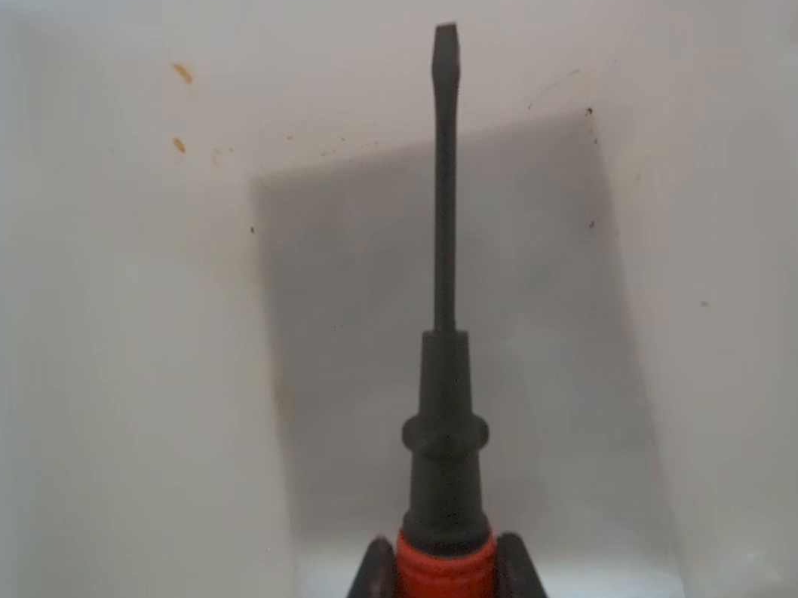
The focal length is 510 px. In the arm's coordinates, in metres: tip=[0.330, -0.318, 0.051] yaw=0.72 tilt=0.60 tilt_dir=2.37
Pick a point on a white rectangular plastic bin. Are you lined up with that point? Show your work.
White rectangular plastic bin: pixel (188, 49)
Going straight down, the gripper lands at: (446, 553)
Gap right in the picture ≈ -0.039 m
Gap up in the picture ≈ 0.080 m
Picture right, in the arm's axes = (cos(yaw), sin(yaw)) = (cos(0.72), sin(0.72)) = (0.752, 0.659)
Picture up, in the arm's axes = (-sin(yaw), cos(yaw)) = (-0.659, 0.752)
Move = gap right × picture right + gap up × picture up = -0.039 × (0.752, 0.659) + 0.080 × (-0.659, 0.752) = (-0.082, 0.034) m
New position = tip + move = (0.330, -0.318) + (-0.082, 0.034) = (0.248, -0.284) m
Distance to move = √((-0.082)² + 0.034²) = 0.089 m
Lined up (within 0.02 m)? 0.089 ≥ 0.02, so no
